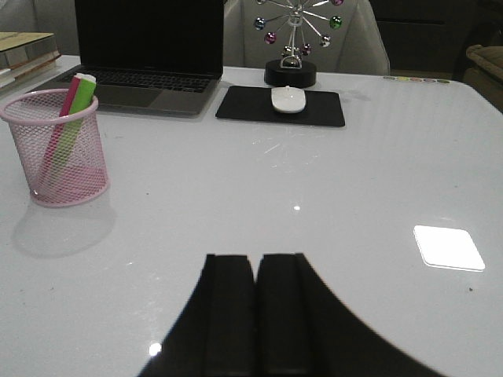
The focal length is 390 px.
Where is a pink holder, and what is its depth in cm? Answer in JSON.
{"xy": [57, 149], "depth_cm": 37.9}
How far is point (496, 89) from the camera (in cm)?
132.4
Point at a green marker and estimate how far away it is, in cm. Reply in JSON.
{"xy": [82, 94], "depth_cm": 40.1}
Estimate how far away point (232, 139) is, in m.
0.559
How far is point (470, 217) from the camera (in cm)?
41.4
